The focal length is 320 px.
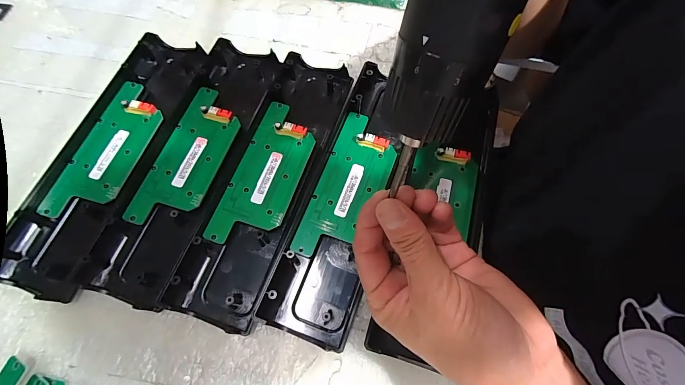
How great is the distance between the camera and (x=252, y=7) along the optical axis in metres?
0.36

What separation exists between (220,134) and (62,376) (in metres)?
0.21

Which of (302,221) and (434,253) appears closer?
(434,253)

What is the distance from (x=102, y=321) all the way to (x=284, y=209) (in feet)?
0.52

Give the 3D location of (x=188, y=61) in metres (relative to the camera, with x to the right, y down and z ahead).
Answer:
(-0.154, -0.131, 0.318)

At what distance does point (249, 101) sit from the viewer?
1.002 ft

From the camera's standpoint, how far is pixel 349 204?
0.26 meters

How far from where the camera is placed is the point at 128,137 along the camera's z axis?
28.2 cm

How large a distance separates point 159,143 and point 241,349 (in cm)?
18.9

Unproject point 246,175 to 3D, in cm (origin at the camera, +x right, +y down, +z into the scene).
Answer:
(-8.2, -1.4, 27.0)

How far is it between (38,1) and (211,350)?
1.416ft

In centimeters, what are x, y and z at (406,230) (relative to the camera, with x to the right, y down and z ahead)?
(3.1, 1.9, 15.5)

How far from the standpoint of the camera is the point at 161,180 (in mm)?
267

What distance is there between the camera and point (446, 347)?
0.477ft

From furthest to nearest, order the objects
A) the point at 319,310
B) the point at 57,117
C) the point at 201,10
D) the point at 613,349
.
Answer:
the point at 201,10, the point at 57,117, the point at 319,310, the point at 613,349

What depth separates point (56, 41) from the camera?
1.108ft

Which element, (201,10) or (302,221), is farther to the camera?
(201,10)

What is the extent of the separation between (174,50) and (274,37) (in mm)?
103

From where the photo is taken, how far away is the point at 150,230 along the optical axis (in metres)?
0.26

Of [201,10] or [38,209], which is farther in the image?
[201,10]

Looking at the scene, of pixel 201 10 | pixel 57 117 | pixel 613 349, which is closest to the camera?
pixel 613 349

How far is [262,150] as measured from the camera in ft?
0.92
